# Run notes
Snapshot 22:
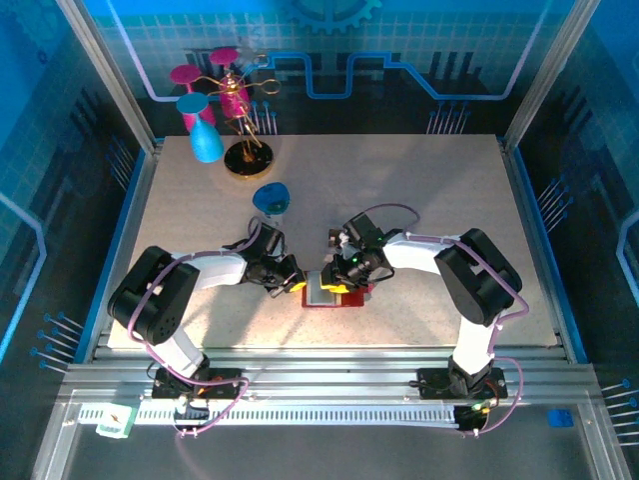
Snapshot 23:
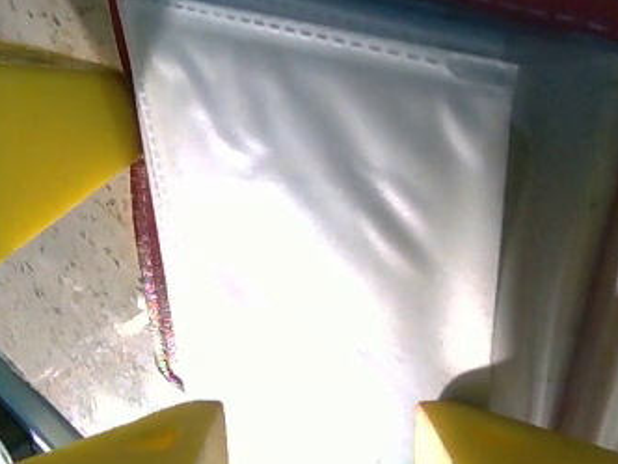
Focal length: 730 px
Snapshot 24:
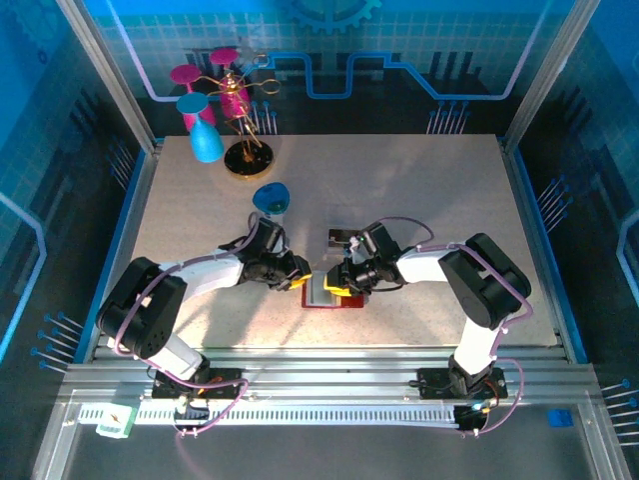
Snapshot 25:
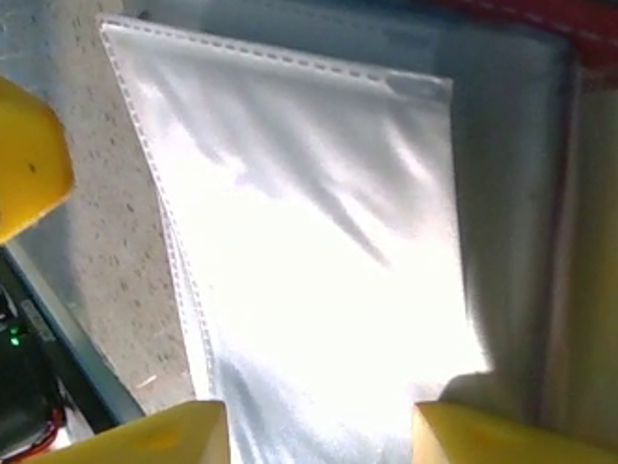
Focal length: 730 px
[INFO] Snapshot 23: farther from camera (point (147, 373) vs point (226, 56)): Point (147, 373).
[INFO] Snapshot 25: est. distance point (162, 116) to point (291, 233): 2.4 centimetres.
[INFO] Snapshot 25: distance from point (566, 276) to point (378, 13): 3.2 centimetres.
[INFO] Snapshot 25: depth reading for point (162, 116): 9.7 centimetres.
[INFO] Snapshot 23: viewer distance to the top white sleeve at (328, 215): 8.7 centimetres.
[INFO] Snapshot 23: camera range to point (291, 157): 8.6 centimetres.
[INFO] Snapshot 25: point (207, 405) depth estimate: 9.0 centimetres.
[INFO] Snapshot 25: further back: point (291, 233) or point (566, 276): Point (291, 233).
